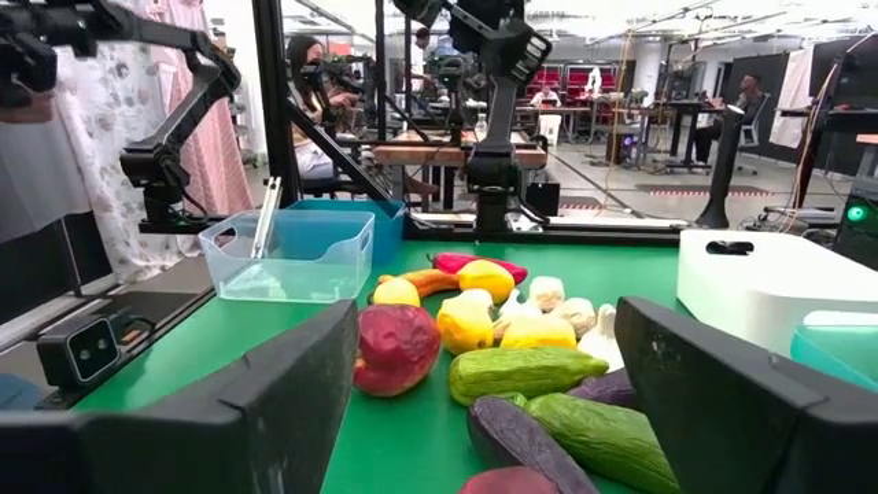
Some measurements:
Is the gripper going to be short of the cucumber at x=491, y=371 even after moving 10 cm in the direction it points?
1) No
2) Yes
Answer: 2)
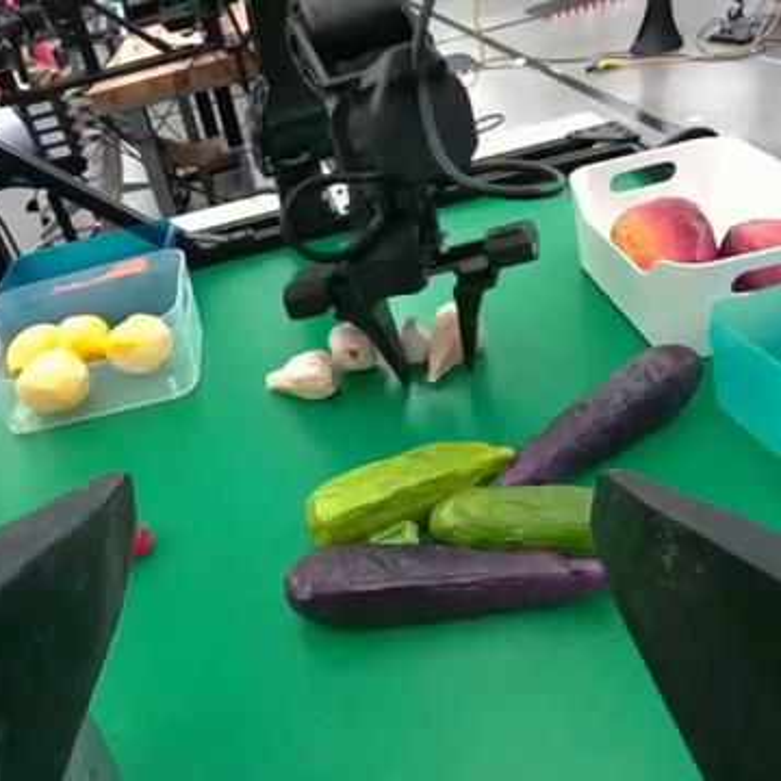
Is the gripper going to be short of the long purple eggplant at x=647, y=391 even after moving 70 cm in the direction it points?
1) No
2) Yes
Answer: 1)
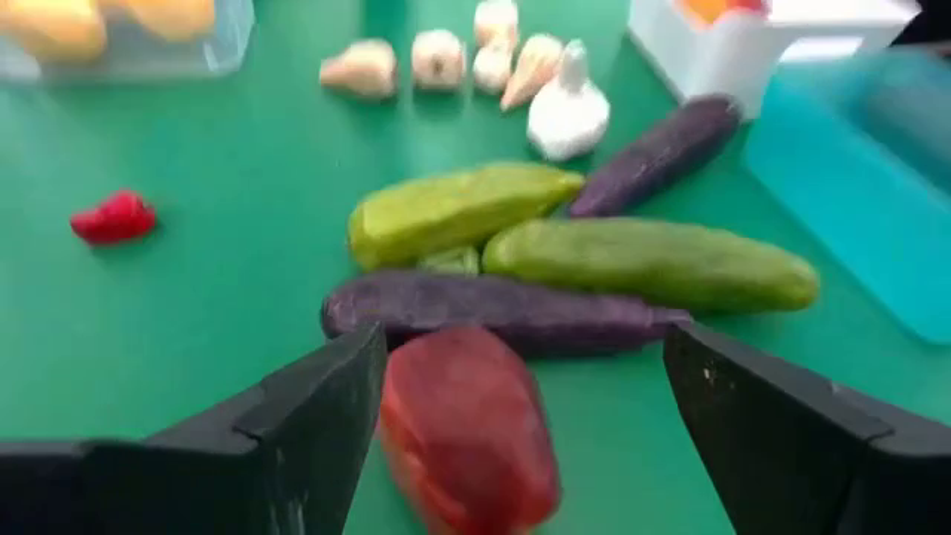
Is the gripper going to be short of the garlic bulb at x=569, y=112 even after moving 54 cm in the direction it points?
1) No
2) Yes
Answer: 1)
